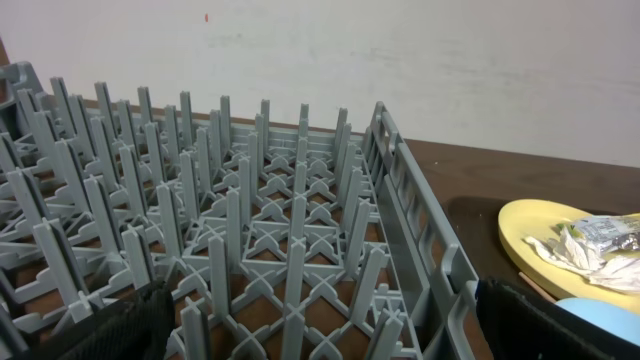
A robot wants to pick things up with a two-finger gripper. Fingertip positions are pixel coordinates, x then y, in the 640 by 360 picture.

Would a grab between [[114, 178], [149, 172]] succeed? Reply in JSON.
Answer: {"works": true}

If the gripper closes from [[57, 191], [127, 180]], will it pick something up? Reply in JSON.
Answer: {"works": false, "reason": "finger_hits_object"}

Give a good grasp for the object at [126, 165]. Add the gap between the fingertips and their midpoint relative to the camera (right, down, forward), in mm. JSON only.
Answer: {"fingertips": [[105, 179], [158, 170]], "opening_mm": 46, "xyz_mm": [-184, -6, 313]}

